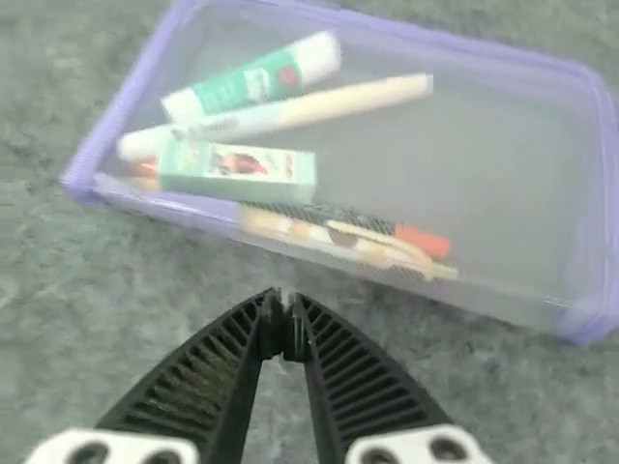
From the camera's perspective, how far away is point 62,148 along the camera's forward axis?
7.69 inches

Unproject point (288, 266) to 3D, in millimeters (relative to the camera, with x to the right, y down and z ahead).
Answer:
(-13, 14, 185)

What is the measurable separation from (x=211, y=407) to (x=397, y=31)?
0.23 metres

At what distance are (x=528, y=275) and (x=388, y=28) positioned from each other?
0.500 ft

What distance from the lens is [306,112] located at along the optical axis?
20.2cm

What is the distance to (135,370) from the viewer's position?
0.16 meters

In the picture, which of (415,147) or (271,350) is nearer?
(271,350)

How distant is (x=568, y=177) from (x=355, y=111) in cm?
11.1

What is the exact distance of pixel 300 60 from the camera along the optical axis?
0.20 meters

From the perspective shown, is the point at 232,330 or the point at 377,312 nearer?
the point at 232,330

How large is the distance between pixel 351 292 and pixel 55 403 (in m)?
0.12

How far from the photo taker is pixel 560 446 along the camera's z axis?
0.17 metres

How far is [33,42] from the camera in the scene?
0.707 feet

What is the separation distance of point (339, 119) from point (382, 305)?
9.5 centimetres

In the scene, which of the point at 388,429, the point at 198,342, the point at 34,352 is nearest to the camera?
the point at 388,429

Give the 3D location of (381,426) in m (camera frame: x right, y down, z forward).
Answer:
(0.012, 0.037, 0.083)

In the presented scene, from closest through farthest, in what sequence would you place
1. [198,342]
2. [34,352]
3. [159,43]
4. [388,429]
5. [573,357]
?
1. [388,429]
2. [198,342]
3. [34,352]
4. [573,357]
5. [159,43]

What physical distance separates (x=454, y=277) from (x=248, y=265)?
0.09 metres

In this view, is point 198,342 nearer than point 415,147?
Yes

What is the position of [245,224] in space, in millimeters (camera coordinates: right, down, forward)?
(-29, -3, 171)

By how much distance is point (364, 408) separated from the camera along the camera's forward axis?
8.7cm

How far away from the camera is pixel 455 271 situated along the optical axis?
0.19 m

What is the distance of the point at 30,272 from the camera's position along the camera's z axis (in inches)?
6.82
